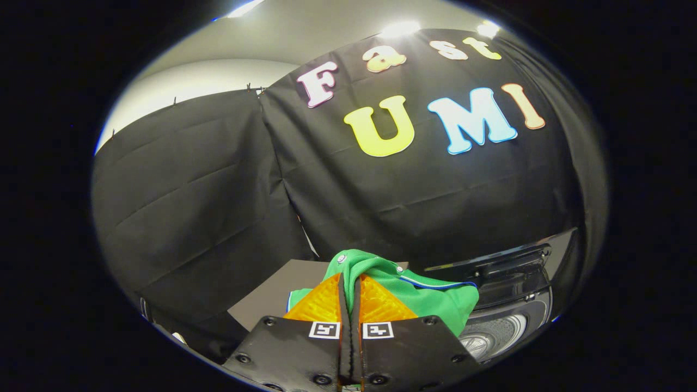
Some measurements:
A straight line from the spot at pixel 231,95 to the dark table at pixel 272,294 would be 1238 mm long.
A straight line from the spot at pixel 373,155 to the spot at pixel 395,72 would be 543 mm long.
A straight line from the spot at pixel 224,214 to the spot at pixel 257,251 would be 262 mm long.
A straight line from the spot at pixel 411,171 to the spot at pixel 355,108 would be 468 mm long.
